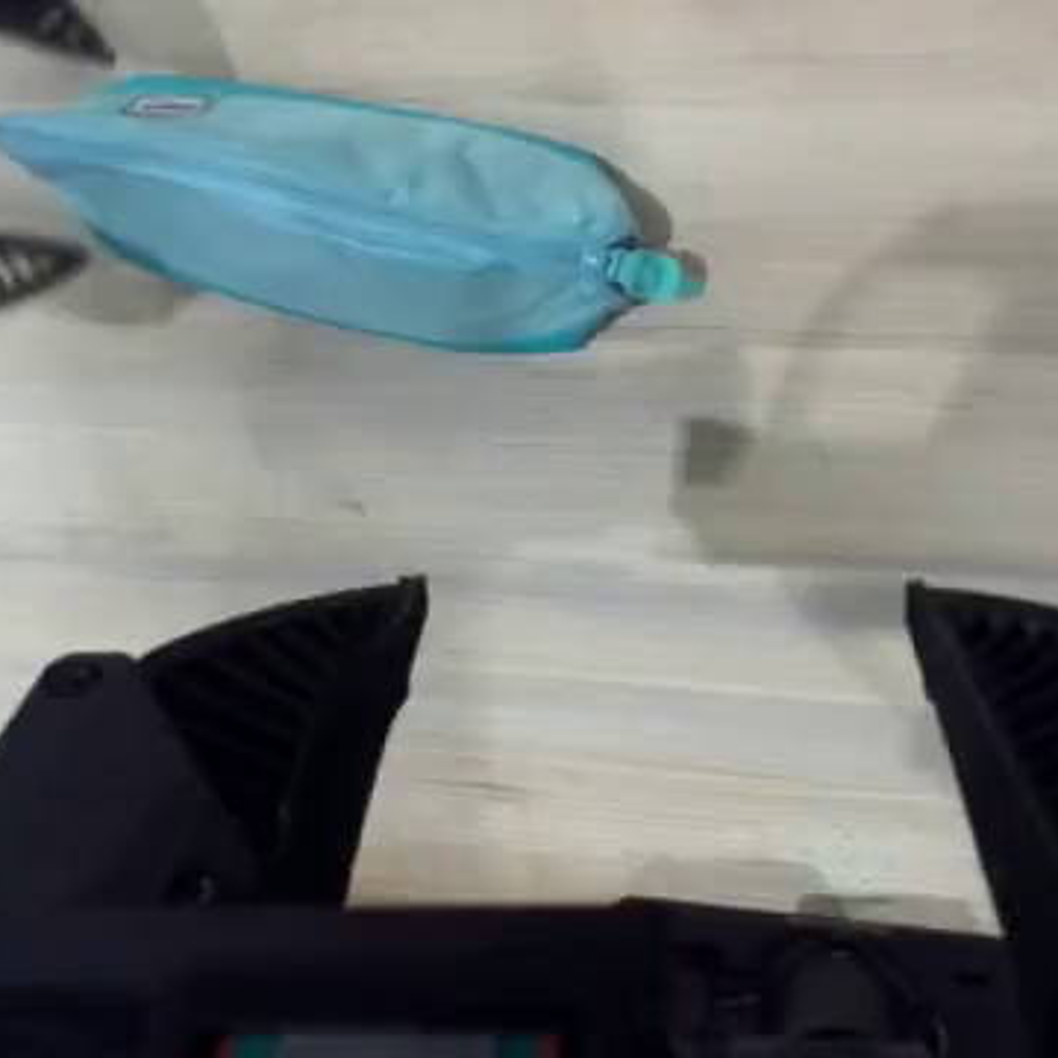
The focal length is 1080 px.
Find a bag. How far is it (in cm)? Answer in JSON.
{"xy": [392, 221], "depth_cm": 35.0}
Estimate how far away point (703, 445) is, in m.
0.439
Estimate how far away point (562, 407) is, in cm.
44.5
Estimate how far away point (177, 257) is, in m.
0.414
